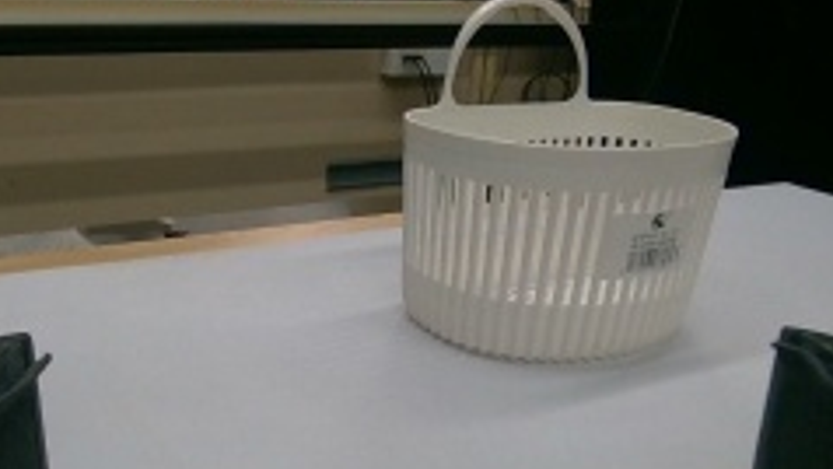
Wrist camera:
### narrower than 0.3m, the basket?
yep

